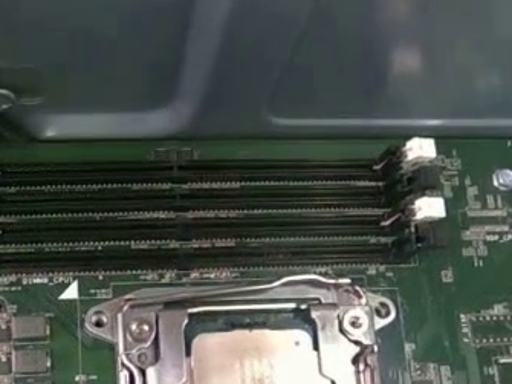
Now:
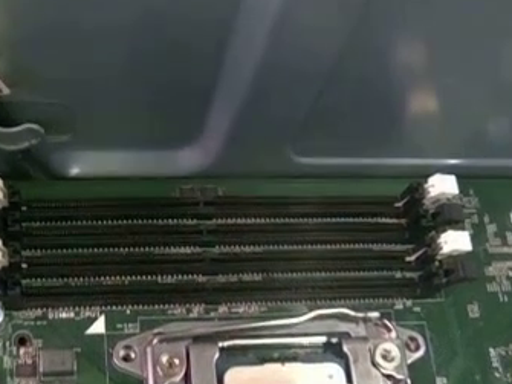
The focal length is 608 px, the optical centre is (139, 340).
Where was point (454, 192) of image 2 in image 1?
[432, 155]
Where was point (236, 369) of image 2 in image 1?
[204, 335]
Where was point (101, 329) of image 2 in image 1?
[74, 295]
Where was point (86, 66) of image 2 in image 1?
[50, 32]
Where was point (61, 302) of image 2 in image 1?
[35, 268]
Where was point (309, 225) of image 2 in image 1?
[284, 189]
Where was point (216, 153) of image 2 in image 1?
[191, 115]
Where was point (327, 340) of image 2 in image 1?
[297, 306]
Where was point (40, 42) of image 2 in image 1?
[1, 9]
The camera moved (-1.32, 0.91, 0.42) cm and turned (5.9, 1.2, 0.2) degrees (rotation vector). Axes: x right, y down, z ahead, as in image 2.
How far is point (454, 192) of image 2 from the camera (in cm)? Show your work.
Match in image 1: (432, 155)
Lens distortion: small
Without the rotation = (432, 155) rotated by (-5.9, -1.2, -0.2) degrees = (409, 222)
Parallax in x = 409 - 454 = -45 px
Pixels from centre = 409 - 139 = 270 px
Depth = (focal length * move right - pixels from centre * move ahead) / parallax = (608 * (-1.32) - 270 * 0.42) / (-45) = (-802.56 - 113.4) / (-45) = -915.96 / (-45) = 20.4 cm
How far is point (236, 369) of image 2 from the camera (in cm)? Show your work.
Match in image 1: (204, 335)
Lens distortion: small
Without the rotation = (204, 335) rotated by (-5.9, -1.2, -0.2) degrees = (191, 398)
Parallax in x = 191 - 236 = -45 px
Pixels from centre = 191 - 139 = 52 px
Depth = (focal length * move right - pixels from centre * move ahead) / parallax = (608 * (-1.32) - 52 * 0.42) / (-45) = (-802.56 - 21.84) / (-45) = -824.4 / (-45) = 18.3 cm
